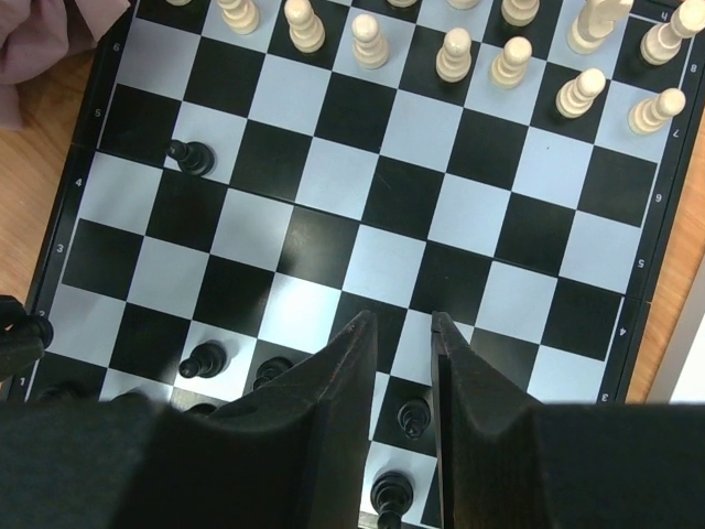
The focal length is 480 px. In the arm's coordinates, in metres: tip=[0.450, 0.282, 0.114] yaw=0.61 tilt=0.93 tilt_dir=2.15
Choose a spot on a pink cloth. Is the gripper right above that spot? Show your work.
Pink cloth: at (19, 33)
Spot straight below the gripper: (404, 314)
Gap right in the image ≈ -0.163 m
Gap up in the image ≈ 0.119 m
Image right, in the arm's axes = (cos(yaw), sin(yaw)) = (cos(0.61), sin(0.61)) = (0.820, 0.573)
Image up, in the arm's axes = (-sin(yaw), cos(yaw)) = (-0.573, 0.820)
Move = gap right · image right + gap up · image up = -0.163 · (0.820, 0.573) + 0.119 · (-0.573, 0.820) = (-0.202, 0.004) m
Goal = tip + move = (0.450, 0.282) + (-0.202, 0.004) = (0.248, 0.286) m
Length of the move = √((-0.202)² + 0.004²) = 0.202 m
Lined up (within 0.02 m)? 0.202 ≥ 0.02, so no
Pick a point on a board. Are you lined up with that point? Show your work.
Board: at (408, 195)
Spot straight below the gripper: (404, 314)
Gap right in the image ≈ 0.001 m
Gap up in the image ≈ 0.054 m
Image right, in the arm's axes = (cos(yaw), sin(yaw)) = (cos(0.61), sin(0.61)) = (0.820, 0.573)
Image up, in the arm's axes = (-sin(yaw), cos(yaw)) = (-0.573, 0.820)
Move = gap right · image right + gap up · image up = 0.001 · (0.820, 0.573) + 0.054 · (-0.573, 0.820) = (-0.030, 0.045) m
Goal = tip + move = (0.450, 0.282) + (-0.030, 0.045) = (0.420, 0.327) m
Length of the move = √((-0.030)² + 0.045²) = 0.054 m
Lined up (within 0.02 m)? 0.054 ≥ 0.02, so no
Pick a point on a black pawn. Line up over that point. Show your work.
Black pawn: at (194, 157)
Spot straight below the gripper: (404, 314)
Gap right in the image ≈ -0.093 m
Gap up in the image ≈ 0.070 m
Image right, in the arm's axes = (cos(yaw), sin(yaw)) = (cos(0.61), sin(0.61)) = (0.820, 0.573)
Image up, in the arm's axes = (-sin(yaw), cos(yaw)) = (-0.573, 0.820)
Move = gap right · image right + gap up · image up = -0.093 · (0.820, 0.573) + 0.070 · (-0.573, 0.820) = (-0.116, 0.004) m
Goal = tip + move = (0.450, 0.282) + (-0.116, 0.004) = (0.334, 0.286) m
Length of the move = √((-0.116)² + 0.004²) = 0.116 m
Lined up already (within 0.02 m)? 0.116 ≥ 0.02, so no
